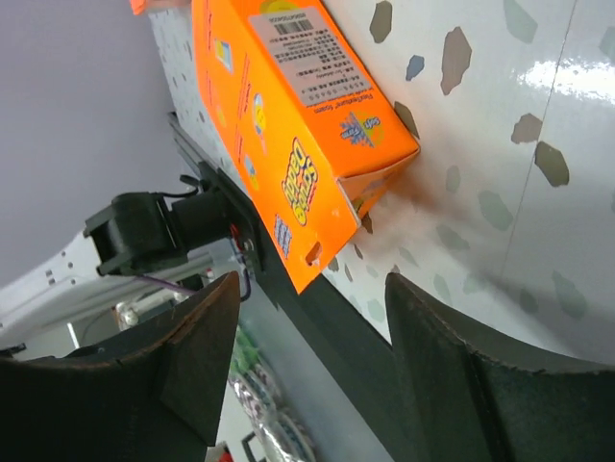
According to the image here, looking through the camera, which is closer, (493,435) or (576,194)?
(493,435)

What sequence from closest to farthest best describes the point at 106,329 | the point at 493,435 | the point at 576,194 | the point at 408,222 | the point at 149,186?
the point at 493,435 → the point at 576,194 → the point at 408,222 → the point at 149,186 → the point at 106,329

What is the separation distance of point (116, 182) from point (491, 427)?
2.387ft

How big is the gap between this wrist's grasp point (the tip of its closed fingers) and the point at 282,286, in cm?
25.1

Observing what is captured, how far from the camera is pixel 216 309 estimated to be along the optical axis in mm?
111

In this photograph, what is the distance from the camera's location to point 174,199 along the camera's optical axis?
61.5 centimetres

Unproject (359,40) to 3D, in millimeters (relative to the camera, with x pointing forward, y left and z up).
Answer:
(161, -19, 84)

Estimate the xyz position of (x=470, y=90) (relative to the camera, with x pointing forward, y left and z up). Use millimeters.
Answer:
(123, -51, 48)

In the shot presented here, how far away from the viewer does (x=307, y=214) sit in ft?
0.550

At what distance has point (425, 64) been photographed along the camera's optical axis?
0.135m

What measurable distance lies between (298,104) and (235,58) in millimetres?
53

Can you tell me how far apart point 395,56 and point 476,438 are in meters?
0.133

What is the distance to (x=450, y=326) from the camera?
0.297ft

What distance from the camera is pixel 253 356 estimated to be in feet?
2.191

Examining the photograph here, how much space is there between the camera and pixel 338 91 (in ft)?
0.498

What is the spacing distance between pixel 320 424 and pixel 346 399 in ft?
0.502

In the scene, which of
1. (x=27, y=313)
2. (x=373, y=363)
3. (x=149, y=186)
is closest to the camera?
(x=373, y=363)

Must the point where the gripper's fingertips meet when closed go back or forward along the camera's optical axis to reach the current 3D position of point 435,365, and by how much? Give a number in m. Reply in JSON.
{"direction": "back", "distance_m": 0.065}

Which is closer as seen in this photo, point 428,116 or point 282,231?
point 428,116

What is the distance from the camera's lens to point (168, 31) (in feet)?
1.511

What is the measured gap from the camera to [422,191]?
0.161m

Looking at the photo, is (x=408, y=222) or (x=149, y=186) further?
(x=149, y=186)

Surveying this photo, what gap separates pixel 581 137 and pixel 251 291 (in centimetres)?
48.4

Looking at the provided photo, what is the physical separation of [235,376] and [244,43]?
587mm

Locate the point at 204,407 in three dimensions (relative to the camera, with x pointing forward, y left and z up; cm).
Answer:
(9.9, 2.9, -4.5)

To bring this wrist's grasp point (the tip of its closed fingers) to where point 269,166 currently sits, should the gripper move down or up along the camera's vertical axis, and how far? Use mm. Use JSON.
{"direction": "up", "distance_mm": 53}

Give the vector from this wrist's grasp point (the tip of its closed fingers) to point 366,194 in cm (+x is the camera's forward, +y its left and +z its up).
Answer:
(1.4, -2.4, 3.6)
